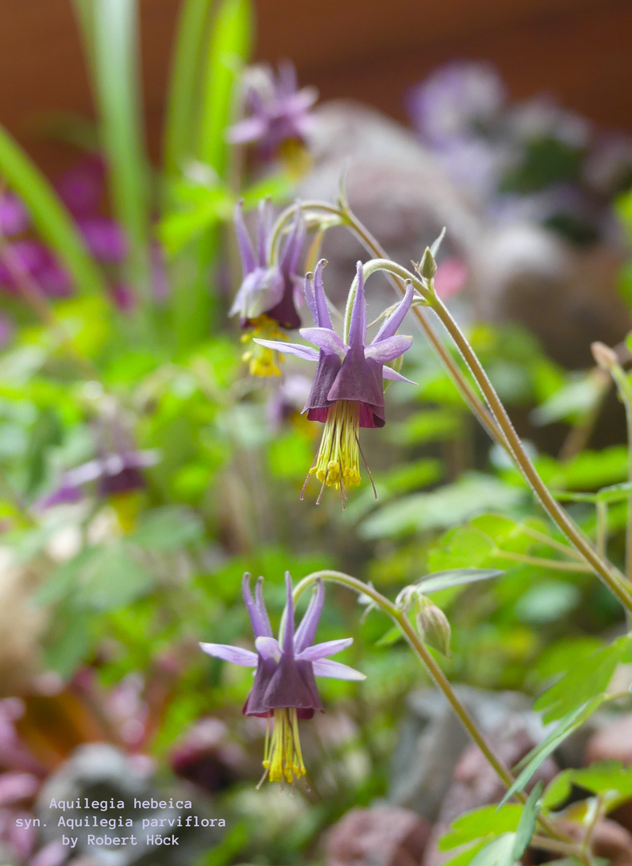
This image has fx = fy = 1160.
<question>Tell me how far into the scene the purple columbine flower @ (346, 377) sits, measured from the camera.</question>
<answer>16.3 cm</answer>
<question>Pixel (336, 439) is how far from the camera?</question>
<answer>17.2 cm</answer>
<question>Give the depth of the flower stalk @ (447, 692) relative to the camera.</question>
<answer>18.5 cm</answer>
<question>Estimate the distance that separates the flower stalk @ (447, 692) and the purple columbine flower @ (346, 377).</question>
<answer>5.7 cm</answer>
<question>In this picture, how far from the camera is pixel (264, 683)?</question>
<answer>18.0 cm</answer>
